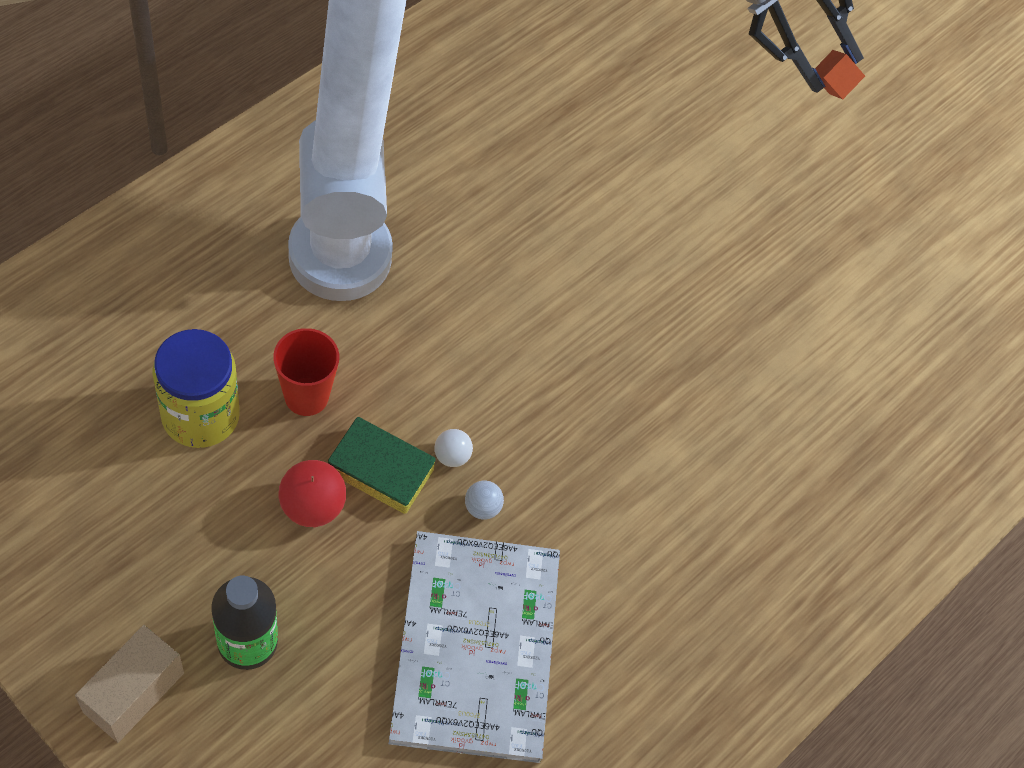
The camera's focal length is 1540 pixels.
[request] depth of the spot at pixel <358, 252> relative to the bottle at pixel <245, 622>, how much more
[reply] 0.28 meters.
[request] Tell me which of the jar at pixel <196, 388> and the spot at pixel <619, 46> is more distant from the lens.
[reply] The spot at pixel <619, 46>.
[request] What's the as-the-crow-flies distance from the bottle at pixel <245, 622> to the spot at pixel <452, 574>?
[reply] 0.25 meters.
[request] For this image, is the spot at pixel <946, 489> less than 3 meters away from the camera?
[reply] Yes.
